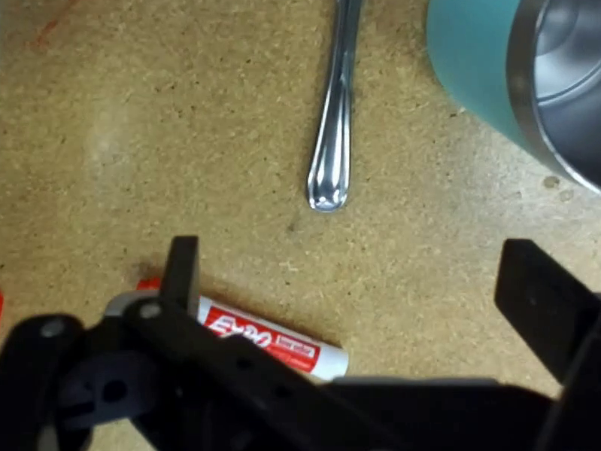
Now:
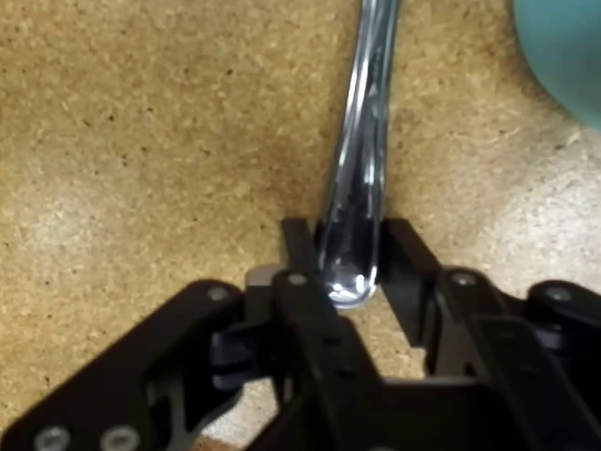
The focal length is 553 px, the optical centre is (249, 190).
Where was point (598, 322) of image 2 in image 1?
on the gripper
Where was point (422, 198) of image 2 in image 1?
[366, 144]
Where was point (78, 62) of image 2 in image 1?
[153, 51]
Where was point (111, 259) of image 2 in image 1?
[169, 176]
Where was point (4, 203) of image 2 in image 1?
[102, 138]
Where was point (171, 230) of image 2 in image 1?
[207, 159]
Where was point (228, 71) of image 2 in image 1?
[247, 61]
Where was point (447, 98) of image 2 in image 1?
[384, 82]
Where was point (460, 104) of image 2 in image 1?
[392, 86]
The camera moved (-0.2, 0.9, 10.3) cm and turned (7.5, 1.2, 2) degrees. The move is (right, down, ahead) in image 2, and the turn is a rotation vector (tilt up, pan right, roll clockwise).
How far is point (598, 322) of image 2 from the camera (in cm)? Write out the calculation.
In image 1: it moves with the camera, so can't triangulate
Estimated depth ≈ 11.1 cm
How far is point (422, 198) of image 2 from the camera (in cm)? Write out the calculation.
In image 1: (366, 144)
Lens distortion: small
Corrected for the turn = (366, 144) rotated by (-7.5, -1.2, -2) degrees = (353, 213)
Disparity in x = 353 - 422 = -69 px
Pixels from centre = 353 - 249 = 104 px
Depth = (focal length × move right - pixels from centre × move ahead) / disparity = (553 × (-0.2) - 104 × 10.3) / (-69) = (-110.6 - 1071.2) / (-69) = -1181.8 / (-69) = 17.1 cm
